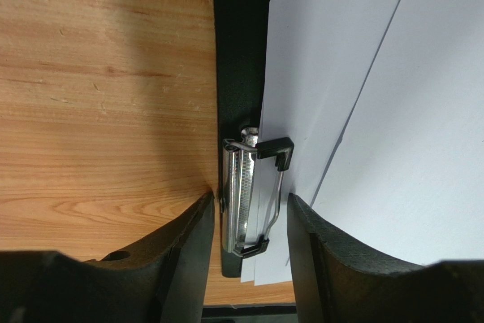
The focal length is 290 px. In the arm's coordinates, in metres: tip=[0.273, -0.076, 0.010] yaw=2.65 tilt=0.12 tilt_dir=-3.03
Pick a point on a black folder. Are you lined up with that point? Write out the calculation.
Black folder: at (237, 67)
Going straight down, the gripper lands at: (250, 201)
Error right in the picture ≈ -0.005 m
Error up in the picture ≈ 0.073 m
Picture right, in the arm's axes = (cos(yaw), sin(yaw)) = (cos(2.65), sin(2.65)) = (-0.882, 0.472)
Picture up, in the arm's axes = (-sin(yaw), cos(yaw)) = (-0.472, -0.882)
Move = error right × picture right + error up × picture up = -0.005 × (-0.882, 0.472) + 0.073 × (-0.472, -0.882) = (-0.030, -0.067) m
Goal = tip + move = (0.273, -0.076) + (-0.030, -0.067) = (0.243, -0.143) m
Distance to move = √((-0.030)² + (-0.067)²) = 0.073 m
Lined up (within 0.02 m)? 0.073 ≥ 0.02, so no
